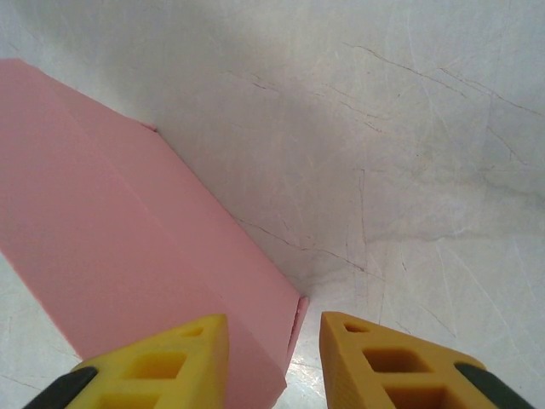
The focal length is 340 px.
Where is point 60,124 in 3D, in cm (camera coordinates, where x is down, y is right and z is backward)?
(-2.9, -7.4, -11.7)

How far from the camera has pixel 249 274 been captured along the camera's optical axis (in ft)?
0.513

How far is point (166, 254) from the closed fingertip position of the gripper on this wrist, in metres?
0.045

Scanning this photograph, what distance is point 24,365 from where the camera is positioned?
0.868ft

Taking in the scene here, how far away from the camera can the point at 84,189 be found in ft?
0.372

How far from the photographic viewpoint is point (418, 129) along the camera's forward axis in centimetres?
18.5

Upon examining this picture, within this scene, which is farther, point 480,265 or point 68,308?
point 480,265

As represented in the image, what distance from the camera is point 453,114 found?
18.0 cm

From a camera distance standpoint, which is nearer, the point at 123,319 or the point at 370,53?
the point at 123,319

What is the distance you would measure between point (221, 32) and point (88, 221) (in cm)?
15.3

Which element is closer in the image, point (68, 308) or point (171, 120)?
point (68, 308)

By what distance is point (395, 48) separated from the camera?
185mm

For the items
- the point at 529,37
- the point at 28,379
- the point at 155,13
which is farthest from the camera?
the point at 28,379

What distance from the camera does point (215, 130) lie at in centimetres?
21.4

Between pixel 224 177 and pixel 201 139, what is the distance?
0.096 ft

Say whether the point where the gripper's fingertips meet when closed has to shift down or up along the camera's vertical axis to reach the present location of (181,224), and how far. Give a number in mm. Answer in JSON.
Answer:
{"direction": "up", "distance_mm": 28}

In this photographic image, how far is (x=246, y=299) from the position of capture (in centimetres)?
12.9

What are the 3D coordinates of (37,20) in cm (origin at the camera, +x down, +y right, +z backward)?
(-13.5, -16.9, -24.2)

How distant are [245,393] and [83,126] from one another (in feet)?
0.355

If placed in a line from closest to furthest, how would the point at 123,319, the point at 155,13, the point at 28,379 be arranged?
the point at 123,319 < the point at 155,13 < the point at 28,379

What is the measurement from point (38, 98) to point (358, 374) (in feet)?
0.438

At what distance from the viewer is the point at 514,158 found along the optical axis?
17.4 cm

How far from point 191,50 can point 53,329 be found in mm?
231

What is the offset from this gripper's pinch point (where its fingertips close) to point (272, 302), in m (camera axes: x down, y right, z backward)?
(0.009, 0.000, -0.059)

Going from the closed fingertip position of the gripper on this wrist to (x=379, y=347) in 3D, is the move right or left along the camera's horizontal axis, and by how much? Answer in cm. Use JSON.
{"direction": "right", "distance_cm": 2.2}

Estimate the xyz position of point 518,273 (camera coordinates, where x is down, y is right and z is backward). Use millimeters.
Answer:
(36, 133, -177)
